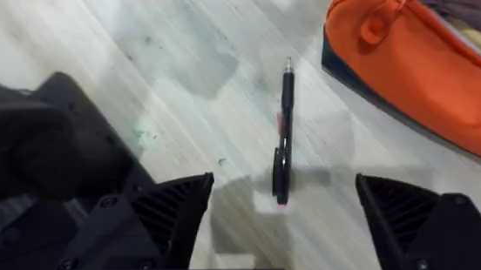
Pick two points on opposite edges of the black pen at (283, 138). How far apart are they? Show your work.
True size ≈ 14.6 cm
Edges: (279, 205), (290, 57)
Size in the image = sqrt((290 - 279)^2 + (205 - 57)^2) = 148 px
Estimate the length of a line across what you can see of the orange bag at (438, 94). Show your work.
True size ≈ 7.0 cm
Edges: (417, 121), (473, 51)
Size in the image = sqrt((473 - 417)^2 + (121 - 51)^2) = 90 px
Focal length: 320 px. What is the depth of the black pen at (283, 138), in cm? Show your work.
Distance = focal length * true size / size in the image = 320 * 14.6 / 148 = 31.6 cm
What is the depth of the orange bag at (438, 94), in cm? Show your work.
Distance = focal length * true size / size in the image = 320 * 7.0 / 90 = 24.9 cm
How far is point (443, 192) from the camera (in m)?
0.298
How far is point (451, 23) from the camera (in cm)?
26.4
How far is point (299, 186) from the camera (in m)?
0.312
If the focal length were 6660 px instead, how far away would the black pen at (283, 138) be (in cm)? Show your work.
Distance = focal length * true size / size in the image = 6660 * 14.6 / 148 = 657.0 cm
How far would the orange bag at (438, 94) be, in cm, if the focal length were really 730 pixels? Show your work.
Distance = focal length * true size / size in the image = 730 * 7.0 / 90 = 56.8 cm
